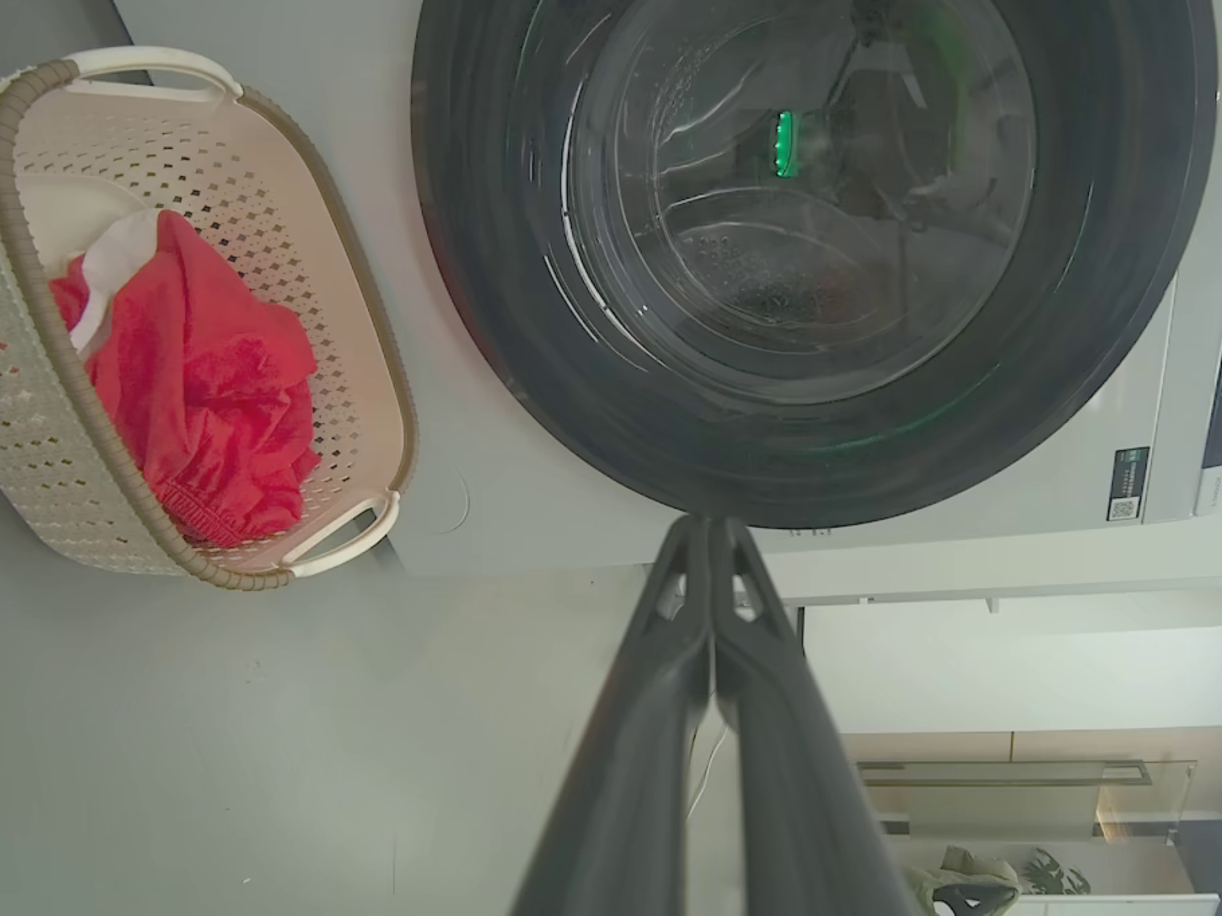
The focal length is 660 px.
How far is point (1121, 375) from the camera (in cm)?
41.6
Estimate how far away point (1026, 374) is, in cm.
40.1
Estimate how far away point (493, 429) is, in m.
0.511
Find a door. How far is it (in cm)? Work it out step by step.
Location: (818, 219)
Endpoints: (431, 239), (1186, 239)
Size in the image = 1186 - 431 = 755 px
Physical size ≈ 43.6 cm
Distance from the camera = focal length × physical size / size in the image = 660 × 43.6 / 755 = 38.1 cm
